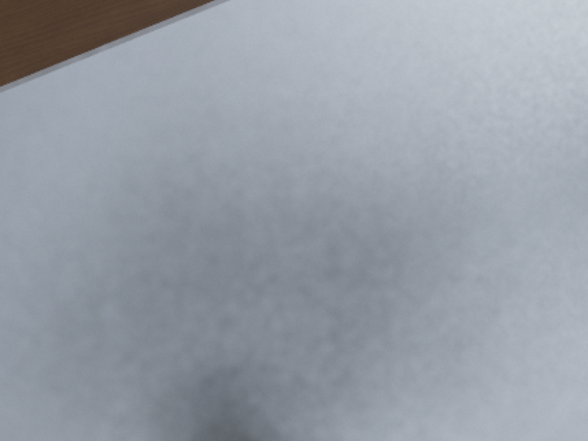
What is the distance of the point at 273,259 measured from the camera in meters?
0.160

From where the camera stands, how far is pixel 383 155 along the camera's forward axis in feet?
0.511

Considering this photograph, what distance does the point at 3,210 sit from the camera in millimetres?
159

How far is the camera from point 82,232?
160mm

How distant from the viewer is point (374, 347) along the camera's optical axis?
0.163m

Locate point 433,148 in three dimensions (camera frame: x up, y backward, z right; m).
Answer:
(0.020, -0.155, 0.039)

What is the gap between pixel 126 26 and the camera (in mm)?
967

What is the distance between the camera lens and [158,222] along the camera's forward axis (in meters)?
0.159

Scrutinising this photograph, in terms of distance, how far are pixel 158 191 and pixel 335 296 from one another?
5.9 cm

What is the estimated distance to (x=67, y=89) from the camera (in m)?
0.155

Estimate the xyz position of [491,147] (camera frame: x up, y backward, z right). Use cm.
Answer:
(2.0, -15.5, 5.5)

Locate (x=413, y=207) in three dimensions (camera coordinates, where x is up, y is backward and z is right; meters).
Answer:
(0.004, -0.157, 0.034)

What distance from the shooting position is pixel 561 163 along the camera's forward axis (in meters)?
0.155
